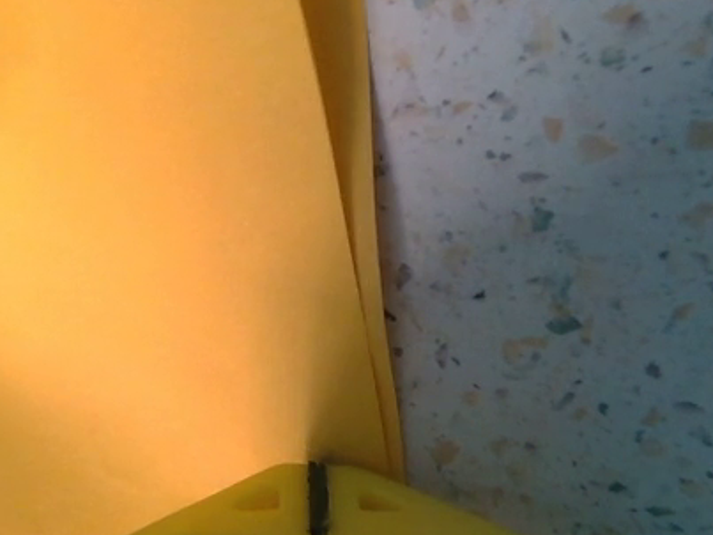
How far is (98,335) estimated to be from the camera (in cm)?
10.0

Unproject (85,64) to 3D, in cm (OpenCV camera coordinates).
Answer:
(-3.5, -2.6, 8.6)

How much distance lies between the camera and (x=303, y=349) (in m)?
0.087

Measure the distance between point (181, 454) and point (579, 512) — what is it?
0.054 metres

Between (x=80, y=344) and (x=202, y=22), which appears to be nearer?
(x=202, y=22)

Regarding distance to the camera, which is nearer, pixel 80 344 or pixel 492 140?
pixel 492 140

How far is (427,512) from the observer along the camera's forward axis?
7.7 centimetres

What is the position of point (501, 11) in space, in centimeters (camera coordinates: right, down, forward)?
(1.4, -2.5, 6.9)

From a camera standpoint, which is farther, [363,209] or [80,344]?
[80,344]

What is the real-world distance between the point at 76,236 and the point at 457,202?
5.4cm

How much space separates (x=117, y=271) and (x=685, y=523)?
75 millimetres

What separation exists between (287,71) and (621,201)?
0.038m

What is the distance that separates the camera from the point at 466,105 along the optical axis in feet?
0.238

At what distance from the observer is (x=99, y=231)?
93 millimetres

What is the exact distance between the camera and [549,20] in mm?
67

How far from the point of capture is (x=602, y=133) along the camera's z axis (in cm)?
6.8

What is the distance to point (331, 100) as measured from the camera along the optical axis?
0.250 feet

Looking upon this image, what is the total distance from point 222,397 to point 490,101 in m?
0.052

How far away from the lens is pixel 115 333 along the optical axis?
0.322ft

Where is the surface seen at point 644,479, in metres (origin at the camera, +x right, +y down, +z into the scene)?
(0.031, 0.023, 0.077)
